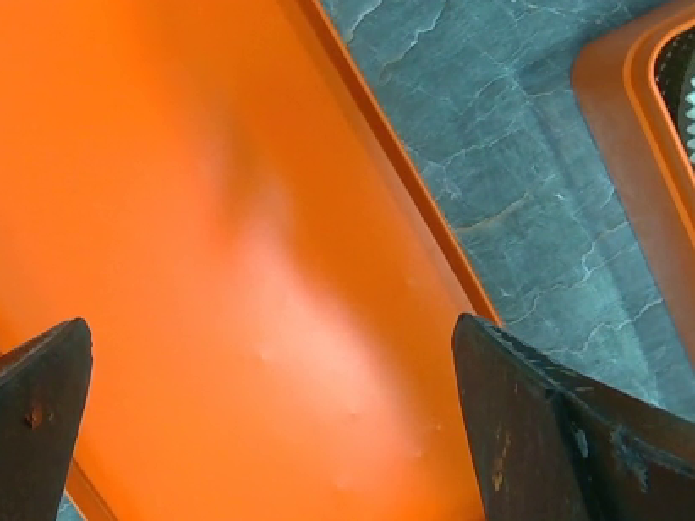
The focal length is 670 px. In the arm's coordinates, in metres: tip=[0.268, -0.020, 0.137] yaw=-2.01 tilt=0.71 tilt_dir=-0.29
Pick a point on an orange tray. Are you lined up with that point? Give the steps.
Orange tray: pixel (109, 119)
Spot straight below the gripper: (312, 239)
Offset right in the image ≈ -0.083 m
Offset up in the image ≈ 0.049 m
Image right, in the arm's axes = (cos(yaw), sin(yaw)) = (cos(-2.01), sin(-2.01)) = (-0.425, -0.905)
Image up, in the arm's axes = (-sin(yaw), cos(yaw)) = (0.905, -0.425)
Move = offset right × image right + offset up × image up = -0.083 × (-0.425, -0.905) + 0.049 × (0.905, -0.425) = (0.080, 0.054) m
New position = tip + move = (0.268, -0.020) + (0.080, 0.054) = (0.348, 0.034) m
Length of the move = √(0.080² + 0.054²) = 0.097 m
Lined up (within 0.02 m)? 0.097 ≥ 0.02, so no
